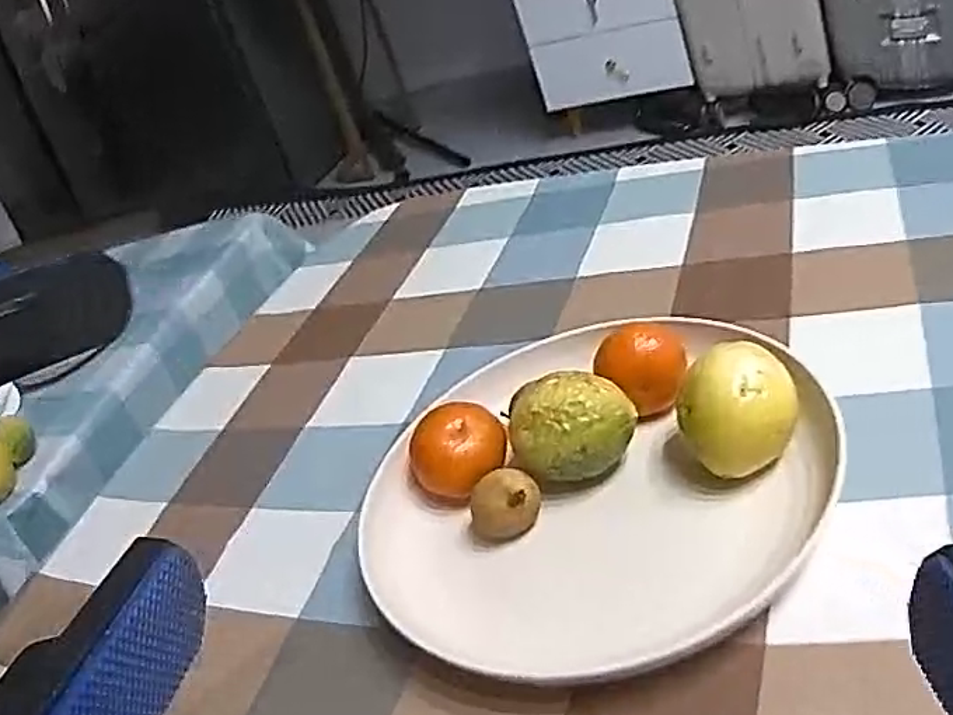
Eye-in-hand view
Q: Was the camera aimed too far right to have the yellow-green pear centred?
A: No
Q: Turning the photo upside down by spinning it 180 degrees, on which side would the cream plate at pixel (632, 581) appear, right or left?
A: Left
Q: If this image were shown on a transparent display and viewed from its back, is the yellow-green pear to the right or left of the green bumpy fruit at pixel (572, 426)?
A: Left
